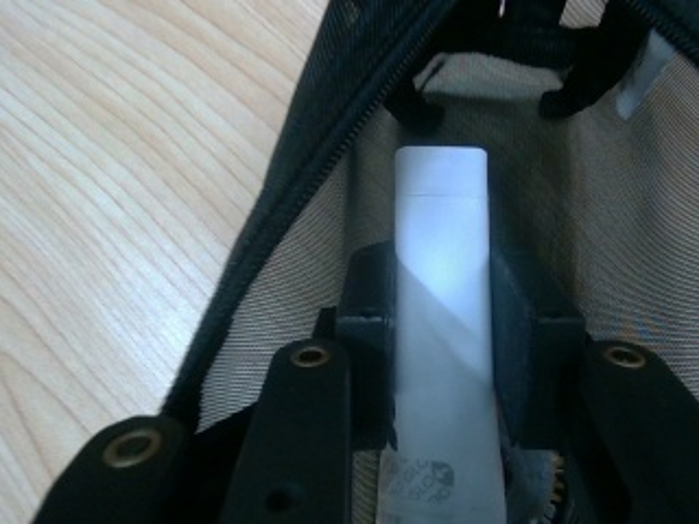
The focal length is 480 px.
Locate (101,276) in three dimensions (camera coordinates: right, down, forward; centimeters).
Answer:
(-7.6, 0.4, 15.4)

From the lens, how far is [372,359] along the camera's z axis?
0.07 m

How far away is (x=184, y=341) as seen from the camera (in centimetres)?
14.5

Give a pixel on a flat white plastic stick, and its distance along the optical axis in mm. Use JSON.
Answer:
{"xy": [440, 317], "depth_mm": 91}

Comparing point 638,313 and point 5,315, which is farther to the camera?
point 5,315

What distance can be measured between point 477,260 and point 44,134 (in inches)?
6.06

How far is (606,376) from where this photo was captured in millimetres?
62

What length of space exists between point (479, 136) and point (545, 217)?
3.2 cm

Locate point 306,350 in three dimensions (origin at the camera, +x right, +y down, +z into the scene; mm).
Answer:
(-6, 14, 74)

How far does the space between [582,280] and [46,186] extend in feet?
0.56

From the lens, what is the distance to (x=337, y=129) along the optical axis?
0.213ft

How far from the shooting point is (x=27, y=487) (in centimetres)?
14.4

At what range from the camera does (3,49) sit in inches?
7.04

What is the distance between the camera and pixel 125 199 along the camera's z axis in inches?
6.23

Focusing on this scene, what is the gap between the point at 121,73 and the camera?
0.554ft

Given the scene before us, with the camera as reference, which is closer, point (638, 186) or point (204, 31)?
point (638, 186)

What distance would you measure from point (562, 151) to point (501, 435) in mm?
90

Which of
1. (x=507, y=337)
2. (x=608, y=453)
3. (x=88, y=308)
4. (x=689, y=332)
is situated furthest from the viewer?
(x=88, y=308)

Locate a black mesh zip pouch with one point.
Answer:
(684, 230)
